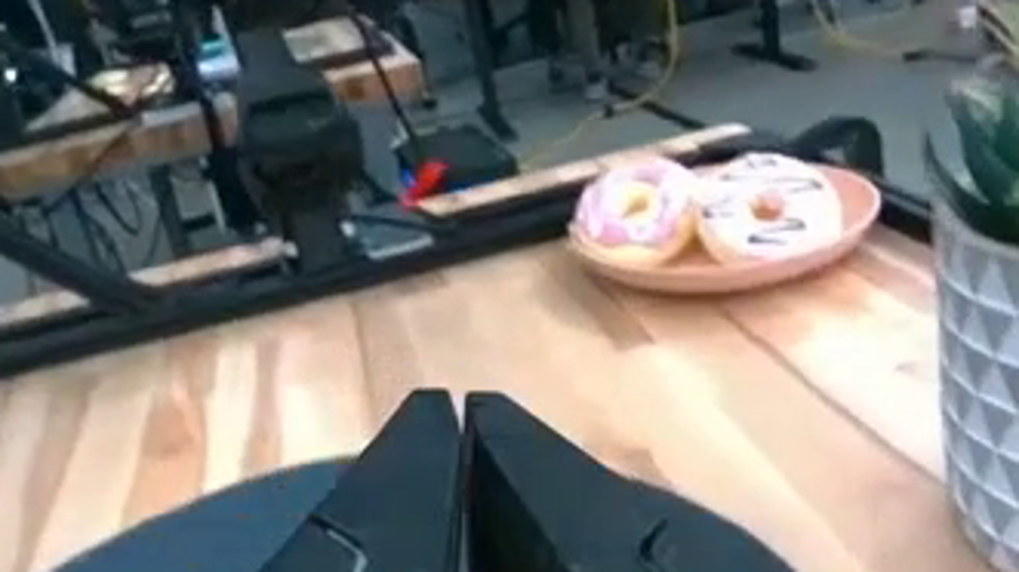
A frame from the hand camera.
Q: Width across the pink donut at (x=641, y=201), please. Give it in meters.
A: 0.077m
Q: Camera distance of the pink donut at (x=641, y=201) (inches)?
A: 26.1in
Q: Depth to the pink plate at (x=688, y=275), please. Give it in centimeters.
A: 60.0cm
